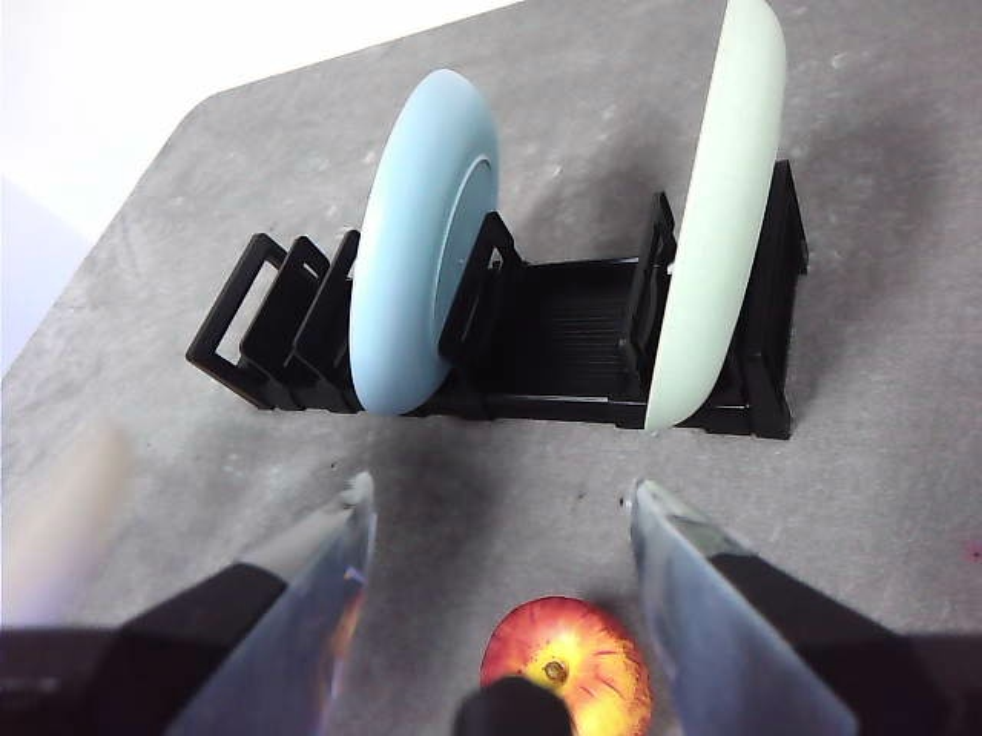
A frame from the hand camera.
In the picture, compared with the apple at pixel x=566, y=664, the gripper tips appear higher.
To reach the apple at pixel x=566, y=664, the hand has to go right.
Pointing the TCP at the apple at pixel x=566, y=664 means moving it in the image down.
